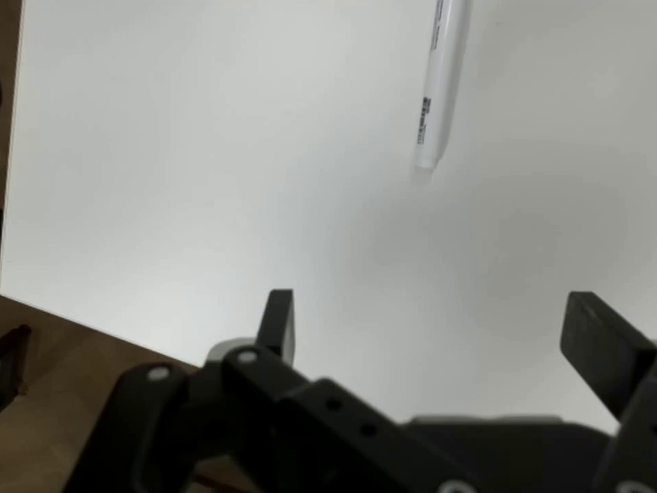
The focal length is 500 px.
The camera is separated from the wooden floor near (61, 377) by 1388mm.
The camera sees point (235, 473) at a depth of 1416mm.
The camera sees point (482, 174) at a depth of 303mm.
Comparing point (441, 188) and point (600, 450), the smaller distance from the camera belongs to point (600, 450).
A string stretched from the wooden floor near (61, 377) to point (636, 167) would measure 1483mm.
